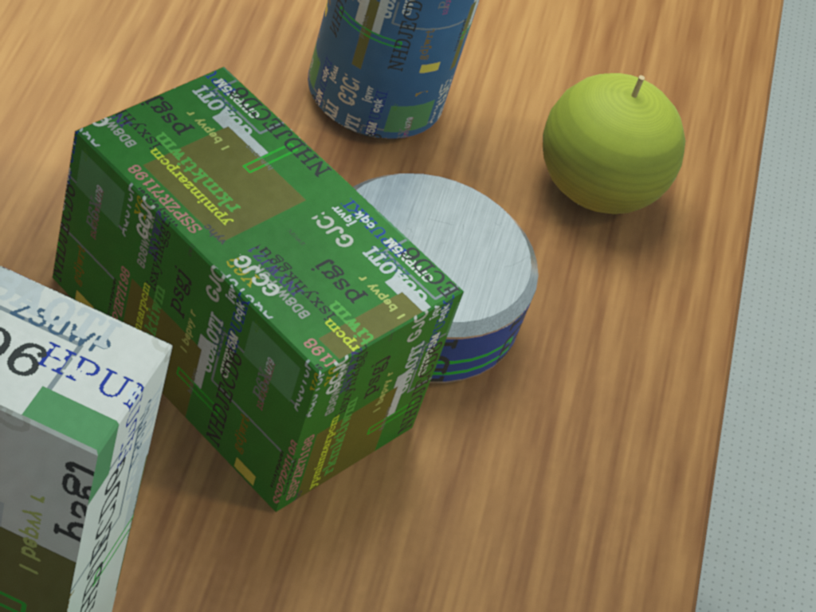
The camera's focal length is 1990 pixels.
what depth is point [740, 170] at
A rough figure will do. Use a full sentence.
Judging by eye, point [740, 170] is 0.89 m from the camera.
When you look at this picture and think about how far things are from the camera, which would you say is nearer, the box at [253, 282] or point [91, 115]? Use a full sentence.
From the camera's viewpoint, the closer of the box at [253, 282] and point [91, 115] is the box at [253, 282].
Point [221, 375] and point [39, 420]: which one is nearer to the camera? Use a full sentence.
Between point [221, 375] and point [39, 420], the one more in the foreground is point [39, 420].
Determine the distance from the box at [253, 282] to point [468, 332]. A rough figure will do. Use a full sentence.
The straight-line distance between the box at [253, 282] and point [468, 332] is 0.11 m.
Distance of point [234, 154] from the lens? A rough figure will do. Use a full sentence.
The distance from the camera to point [234, 154] is 0.71 m.
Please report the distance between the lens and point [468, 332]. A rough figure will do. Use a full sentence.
In this image, the depth of point [468, 332] is roughly 0.74 m.
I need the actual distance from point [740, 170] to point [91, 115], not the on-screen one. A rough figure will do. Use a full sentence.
The estimated distance from point [91, 115] to point [740, 170] is 0.29 m.
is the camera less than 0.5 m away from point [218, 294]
no
